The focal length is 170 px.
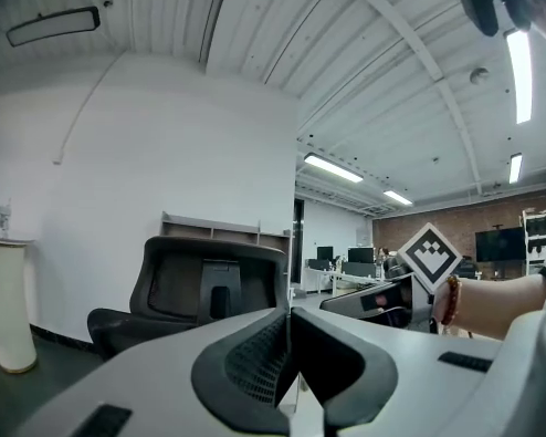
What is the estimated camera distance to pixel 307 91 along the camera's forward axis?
1.64 meters

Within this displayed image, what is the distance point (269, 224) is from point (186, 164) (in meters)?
0.79

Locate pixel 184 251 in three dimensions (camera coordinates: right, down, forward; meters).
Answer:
(-0.157, 0.056, 0.274)

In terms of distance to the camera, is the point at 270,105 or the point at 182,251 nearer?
the point at 182,251

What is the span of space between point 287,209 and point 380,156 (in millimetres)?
2429

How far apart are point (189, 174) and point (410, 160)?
3.59 metres

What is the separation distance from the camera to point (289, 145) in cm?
158.0

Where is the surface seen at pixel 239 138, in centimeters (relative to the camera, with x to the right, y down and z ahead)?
(-29.4, -68.2, 136.3)

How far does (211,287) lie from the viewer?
23.3 centimetres

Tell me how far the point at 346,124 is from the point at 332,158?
91.2 cm

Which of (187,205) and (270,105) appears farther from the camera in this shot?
(270,105)

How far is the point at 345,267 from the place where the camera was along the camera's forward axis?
313.4 centimetres

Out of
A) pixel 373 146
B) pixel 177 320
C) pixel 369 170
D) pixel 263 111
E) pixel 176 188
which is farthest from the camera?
pixel 369 170

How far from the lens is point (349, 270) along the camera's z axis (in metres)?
3.01

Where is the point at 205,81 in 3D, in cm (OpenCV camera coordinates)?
(-65.7, -128.8, 128.9)

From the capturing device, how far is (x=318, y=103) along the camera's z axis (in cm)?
179.3

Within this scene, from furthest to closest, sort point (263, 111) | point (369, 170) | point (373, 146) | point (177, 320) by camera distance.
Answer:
point (369, 170)
point (373, 146)
point (263, 111)
point (177, 320)

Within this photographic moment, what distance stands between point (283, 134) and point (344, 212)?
4297 millimetres

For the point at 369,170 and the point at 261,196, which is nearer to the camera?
the point at 261,196

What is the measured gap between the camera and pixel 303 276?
14.457 ft

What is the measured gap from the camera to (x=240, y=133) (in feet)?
4.51

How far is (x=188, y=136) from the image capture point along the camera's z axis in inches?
46.57

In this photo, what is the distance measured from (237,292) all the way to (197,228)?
97.2cm
